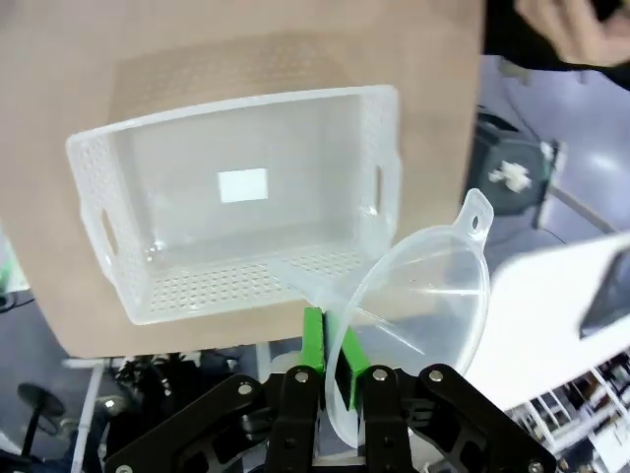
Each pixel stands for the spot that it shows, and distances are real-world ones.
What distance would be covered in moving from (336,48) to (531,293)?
0.56m

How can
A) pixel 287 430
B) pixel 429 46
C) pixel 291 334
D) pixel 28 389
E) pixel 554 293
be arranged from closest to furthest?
pixel 287 430
pixel 429 46
pixel 291 334
pixel 554 293
pixel 28 389

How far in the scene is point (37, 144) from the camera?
0.29 m

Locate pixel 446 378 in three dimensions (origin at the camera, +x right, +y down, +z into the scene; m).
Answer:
(0.040, 0.042, 0.100)

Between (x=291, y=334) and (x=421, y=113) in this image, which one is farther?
(x=291, y=334)

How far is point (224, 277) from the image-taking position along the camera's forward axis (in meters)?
0.40

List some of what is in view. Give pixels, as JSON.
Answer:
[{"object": "clear funnel", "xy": [423, 306]}]

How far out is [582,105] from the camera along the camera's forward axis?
4.545 ft

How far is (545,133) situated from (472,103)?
1.49m

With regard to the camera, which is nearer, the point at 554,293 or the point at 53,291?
the point at 53,291

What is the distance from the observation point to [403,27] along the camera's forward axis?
0.31 metres

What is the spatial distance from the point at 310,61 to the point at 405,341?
27.4 cm

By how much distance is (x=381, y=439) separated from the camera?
7.7cm

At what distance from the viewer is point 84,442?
3.787ft

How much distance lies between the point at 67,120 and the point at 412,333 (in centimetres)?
37.5

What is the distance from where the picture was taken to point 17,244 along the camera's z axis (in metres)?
0.34

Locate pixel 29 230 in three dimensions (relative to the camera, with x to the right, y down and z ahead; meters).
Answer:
(-0.355, -0.016, 0.334)

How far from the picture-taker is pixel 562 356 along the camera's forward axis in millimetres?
789
